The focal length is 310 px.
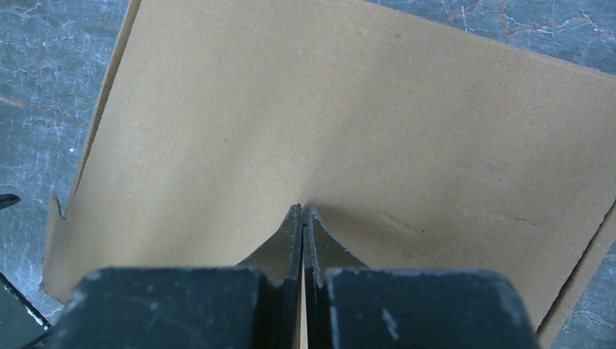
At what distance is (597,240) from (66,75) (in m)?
0.412

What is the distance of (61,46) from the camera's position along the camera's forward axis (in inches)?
11.37

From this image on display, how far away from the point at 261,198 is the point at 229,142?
0.044 metres

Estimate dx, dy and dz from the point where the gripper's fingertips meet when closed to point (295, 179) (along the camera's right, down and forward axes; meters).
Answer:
(-0.005, -0.014, 0.049)

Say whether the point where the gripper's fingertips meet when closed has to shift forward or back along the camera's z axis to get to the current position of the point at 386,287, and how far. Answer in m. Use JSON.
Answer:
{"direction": "back", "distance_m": 0.117}

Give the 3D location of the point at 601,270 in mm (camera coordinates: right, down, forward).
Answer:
(158, 51, 167)

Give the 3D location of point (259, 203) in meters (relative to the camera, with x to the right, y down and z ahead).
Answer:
(-0.030, 0.018, 0.205)

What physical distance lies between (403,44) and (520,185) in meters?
0.102

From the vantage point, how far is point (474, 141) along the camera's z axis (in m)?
0.172

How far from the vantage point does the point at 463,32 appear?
0.580ft

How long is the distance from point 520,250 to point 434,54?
0.387 feet

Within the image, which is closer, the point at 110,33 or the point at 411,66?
the point at 411,66

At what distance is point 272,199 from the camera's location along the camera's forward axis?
0.664 feet

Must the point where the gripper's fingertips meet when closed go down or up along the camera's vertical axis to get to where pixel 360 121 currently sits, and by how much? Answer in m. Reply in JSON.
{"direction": "up", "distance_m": 0.049}

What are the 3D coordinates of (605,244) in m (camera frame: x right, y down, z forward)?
(0.154, 0.035, 0.160)

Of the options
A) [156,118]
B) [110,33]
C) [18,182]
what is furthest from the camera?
[18,182]

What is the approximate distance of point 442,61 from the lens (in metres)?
0.178

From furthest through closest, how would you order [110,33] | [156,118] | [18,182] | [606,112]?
[18,182], [110,33], [156,118], [606,112]

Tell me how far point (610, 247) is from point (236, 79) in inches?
9.28

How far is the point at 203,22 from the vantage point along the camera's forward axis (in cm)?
21.7

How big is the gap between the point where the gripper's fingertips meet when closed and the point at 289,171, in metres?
0.054

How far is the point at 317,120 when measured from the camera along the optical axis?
0.639 ft

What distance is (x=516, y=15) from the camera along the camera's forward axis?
0.580ft

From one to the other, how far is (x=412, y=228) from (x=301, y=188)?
0.230 feet

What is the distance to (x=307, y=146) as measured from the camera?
0.644 ft

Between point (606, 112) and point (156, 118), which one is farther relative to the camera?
point (156, 118)

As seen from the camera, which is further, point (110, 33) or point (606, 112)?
point (110, 33)
